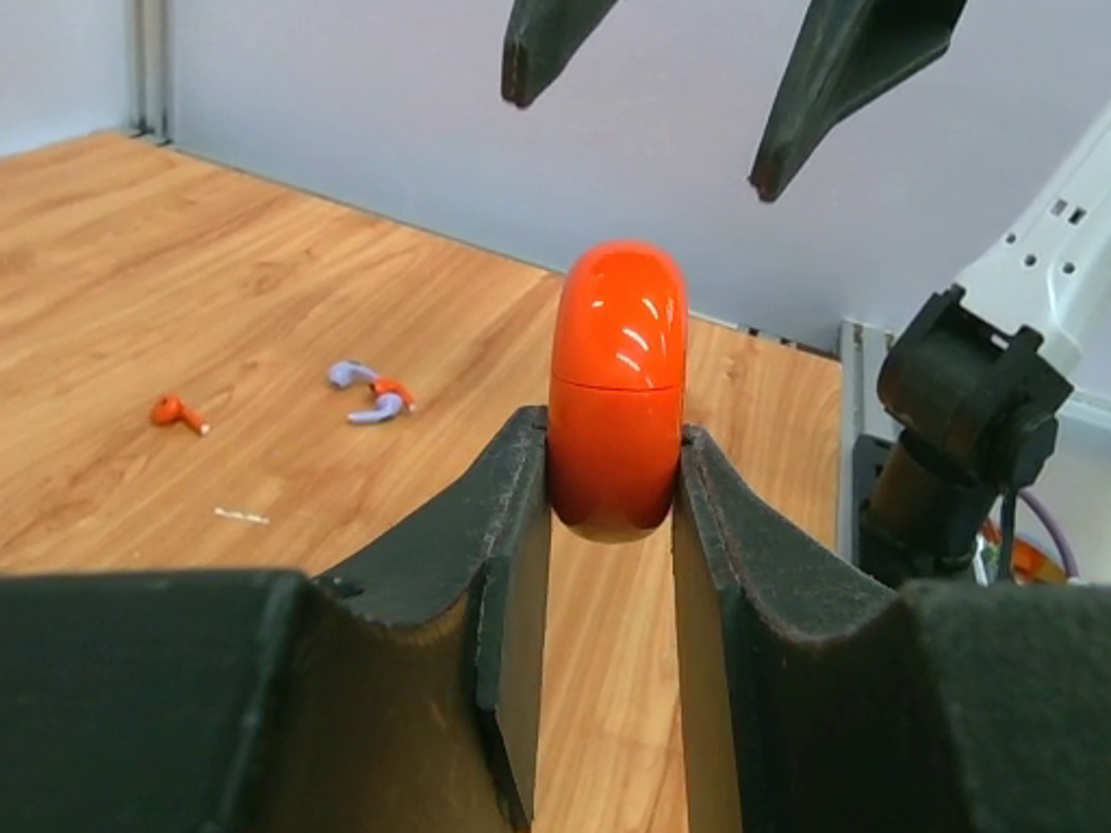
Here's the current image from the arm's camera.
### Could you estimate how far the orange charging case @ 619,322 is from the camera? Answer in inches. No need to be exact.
About 5 in.

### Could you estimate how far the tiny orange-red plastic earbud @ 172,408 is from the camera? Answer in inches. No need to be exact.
About 18 in.

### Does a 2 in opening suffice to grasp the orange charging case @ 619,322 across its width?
Yes.

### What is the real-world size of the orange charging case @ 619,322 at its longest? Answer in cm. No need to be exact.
About 4 cm.

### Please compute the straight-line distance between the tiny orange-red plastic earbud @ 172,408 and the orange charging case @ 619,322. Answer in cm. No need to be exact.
About 42 cm.

